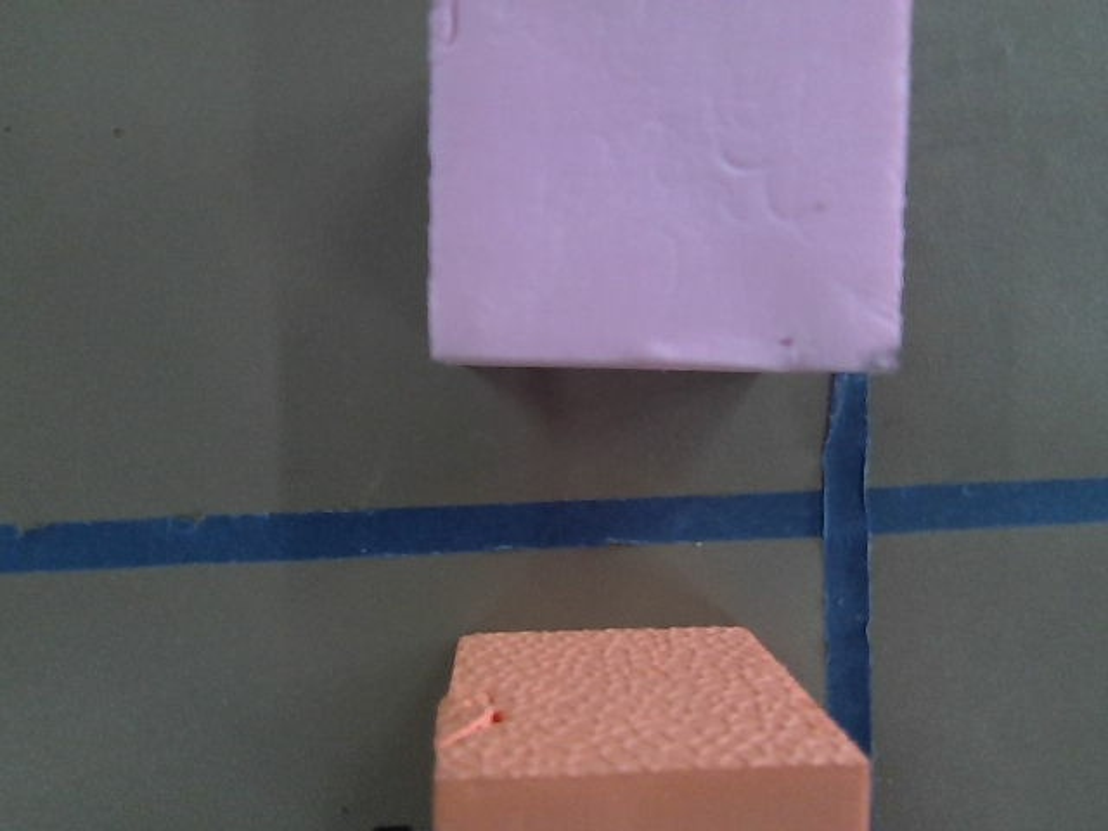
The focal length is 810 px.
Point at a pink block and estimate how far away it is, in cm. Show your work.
Location: (667, 177)
Edges: (431, 185), (902, 185)
Apparent span = 902 - 431 = 471 px
True span: about 6.1 cm
Depth = focal length * true span / apparent span = 810 * 6.1 / 471 = 10.5 cm
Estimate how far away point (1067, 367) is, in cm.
16.9
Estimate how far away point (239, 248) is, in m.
0.158
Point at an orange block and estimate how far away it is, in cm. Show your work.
Location: (613, 727)
Edges: (437, 729), (838, 729)
Apparent span = 838 - 437 = 401 px
True span: about 5.7 cm
Depth = focal length * true span / apparent span = 810 * 5.7 / 401 = 11.5 cm
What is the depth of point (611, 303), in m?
0.104
